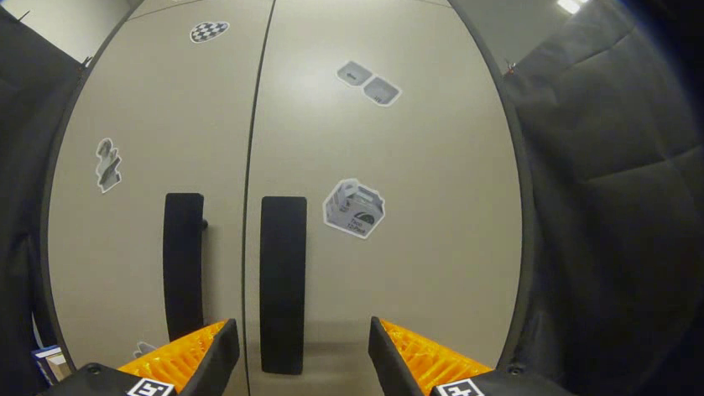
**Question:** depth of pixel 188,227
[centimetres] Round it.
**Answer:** 16 cm.

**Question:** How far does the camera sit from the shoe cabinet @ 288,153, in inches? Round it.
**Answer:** 8 in.

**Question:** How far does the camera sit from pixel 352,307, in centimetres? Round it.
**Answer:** 20 cm.

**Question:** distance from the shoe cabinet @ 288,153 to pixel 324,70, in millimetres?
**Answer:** 105 mm.

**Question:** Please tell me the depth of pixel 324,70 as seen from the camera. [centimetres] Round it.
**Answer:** 23 cm.

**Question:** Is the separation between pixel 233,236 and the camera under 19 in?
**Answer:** Yes.

